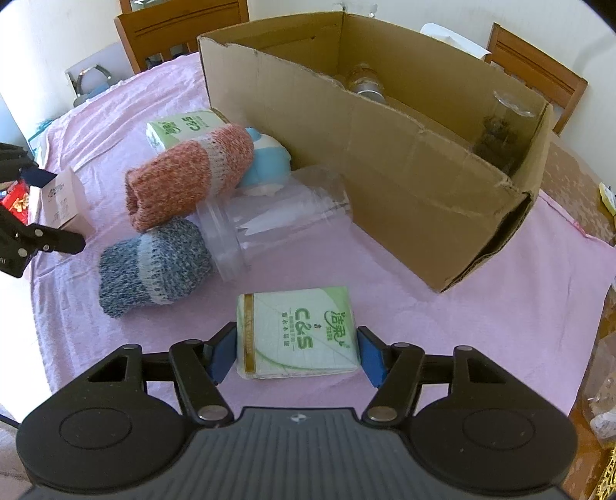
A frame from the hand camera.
How far away from the viewer does point 198,269 sit? 152 mm
How far away from the viewer does point 231,180 sit? 173 mm
How far away from the viewer does point 162,323 sit? 171 mm
How far away from the viewer does point 191,45 sit? 599 mm
How far away from the viewer does point 213,294 sit? 182 mm
